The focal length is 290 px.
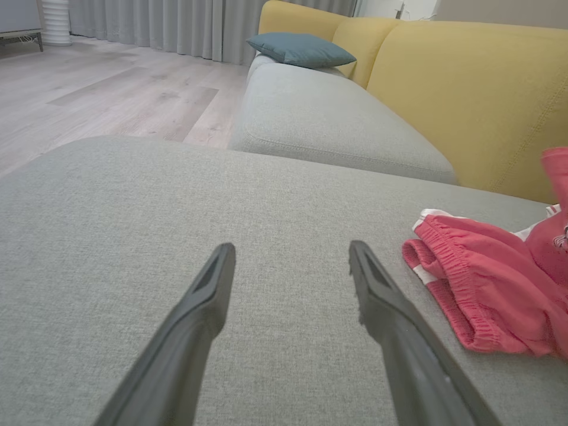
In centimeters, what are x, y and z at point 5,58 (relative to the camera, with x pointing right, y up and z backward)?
(-193.5, 107.6, -198.1)

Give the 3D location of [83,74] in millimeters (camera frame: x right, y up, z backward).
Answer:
(-1364, 945, -1983)

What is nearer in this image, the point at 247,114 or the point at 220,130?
the point at 247,114

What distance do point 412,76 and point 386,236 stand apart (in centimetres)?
102.3

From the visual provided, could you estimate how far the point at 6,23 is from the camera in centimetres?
194.4

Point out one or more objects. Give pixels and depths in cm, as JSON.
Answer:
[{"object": "shorts", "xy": [480, 290], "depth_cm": 21.1}]

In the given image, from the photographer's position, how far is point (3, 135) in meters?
1.105

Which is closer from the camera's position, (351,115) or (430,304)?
(430,304)

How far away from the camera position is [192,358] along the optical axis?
0.215 feet

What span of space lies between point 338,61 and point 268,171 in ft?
4.994

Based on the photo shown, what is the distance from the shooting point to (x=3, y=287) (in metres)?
0.194

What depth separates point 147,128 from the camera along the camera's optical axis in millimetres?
1393

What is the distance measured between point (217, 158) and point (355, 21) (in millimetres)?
2157

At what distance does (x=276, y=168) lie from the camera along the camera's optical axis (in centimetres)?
41.9

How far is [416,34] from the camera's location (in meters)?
1.145

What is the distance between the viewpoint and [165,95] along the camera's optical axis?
1.903 metres

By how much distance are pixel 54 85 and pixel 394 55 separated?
1.862m

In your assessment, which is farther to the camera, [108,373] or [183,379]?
[108,373]
